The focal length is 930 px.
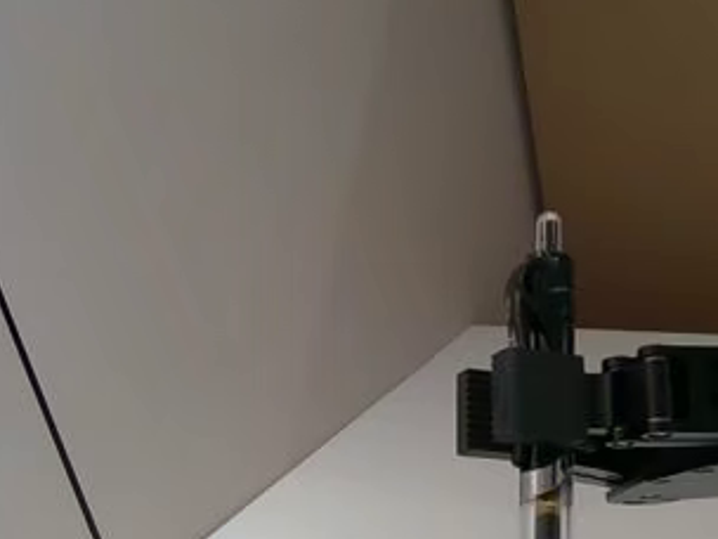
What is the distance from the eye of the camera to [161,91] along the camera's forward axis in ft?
1.983

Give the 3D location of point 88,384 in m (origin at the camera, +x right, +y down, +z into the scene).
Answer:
(-0.153, 0.067, 0.565)

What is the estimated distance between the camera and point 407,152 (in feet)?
2.647

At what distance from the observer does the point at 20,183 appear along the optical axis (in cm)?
53.3

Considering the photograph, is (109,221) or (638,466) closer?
(638,466)

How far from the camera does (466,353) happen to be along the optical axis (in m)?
0.847

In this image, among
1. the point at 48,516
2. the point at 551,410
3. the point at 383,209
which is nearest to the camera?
the point at 551,410

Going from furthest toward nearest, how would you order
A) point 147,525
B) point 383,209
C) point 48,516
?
point 383,209
point 147,525
point 48,516

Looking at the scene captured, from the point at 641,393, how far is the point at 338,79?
0.584 m

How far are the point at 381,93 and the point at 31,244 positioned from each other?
0.333 meters

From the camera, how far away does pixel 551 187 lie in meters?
0.945

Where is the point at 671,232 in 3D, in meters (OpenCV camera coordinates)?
(0.302, -0.037, 0.872)

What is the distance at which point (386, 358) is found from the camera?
2.593 feet

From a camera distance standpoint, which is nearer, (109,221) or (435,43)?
(109,221)

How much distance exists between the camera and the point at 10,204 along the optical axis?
52.8cm

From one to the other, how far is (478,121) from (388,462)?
14.54 inches

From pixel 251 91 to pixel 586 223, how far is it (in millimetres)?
409

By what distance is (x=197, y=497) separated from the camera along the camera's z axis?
627mm

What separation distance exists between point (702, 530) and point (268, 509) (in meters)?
0.293

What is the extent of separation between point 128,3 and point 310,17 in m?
0.160

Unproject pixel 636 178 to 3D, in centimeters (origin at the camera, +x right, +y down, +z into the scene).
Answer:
(26.8, -8.9, 87.9)

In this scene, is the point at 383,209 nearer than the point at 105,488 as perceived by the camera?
No

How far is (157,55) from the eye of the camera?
1.977ft
